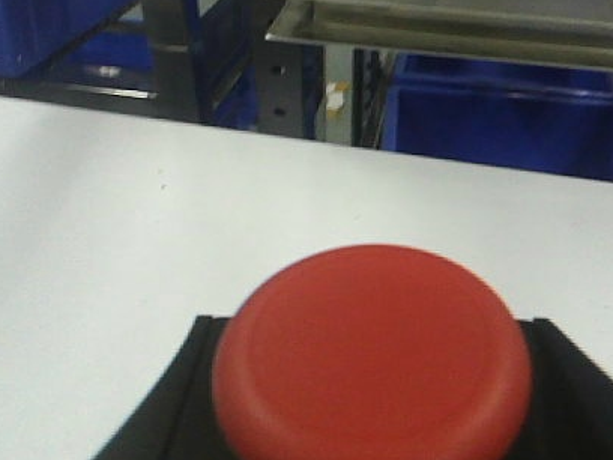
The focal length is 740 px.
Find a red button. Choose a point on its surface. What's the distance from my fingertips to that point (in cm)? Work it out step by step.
Where the fingertips would meet: pixel (374, 358), depth: about 12.0 cm
Red button: pixel (373, 378), depth: about 8.8 cm
Forward = object depth - fingertip depth = 8.8 - 12.0 = -3.2 cm
Right of the fingertips: about 0.0 cm
Down from the fingertips: about -0.6 cm
Straight-line distance = sqrt(forward^2 + right^2 + down^2) = sqrt((-3.2)^2 + 0.0^2 + (-0.6)^2) = 3.3 cm
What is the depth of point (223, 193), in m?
0.49
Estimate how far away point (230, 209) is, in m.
0.48
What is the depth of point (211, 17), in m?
0.70
